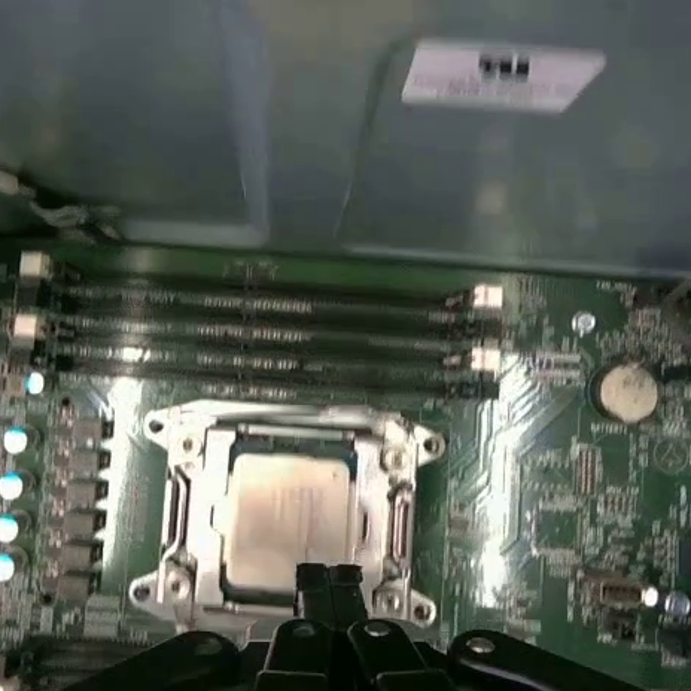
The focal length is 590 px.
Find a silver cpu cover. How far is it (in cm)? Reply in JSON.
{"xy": [279, 487], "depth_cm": 19.3}
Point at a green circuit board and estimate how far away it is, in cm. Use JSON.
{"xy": [553, 505], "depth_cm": 20.2}
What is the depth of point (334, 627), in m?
0.119
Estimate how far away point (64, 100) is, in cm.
12.5
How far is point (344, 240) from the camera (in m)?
0.195
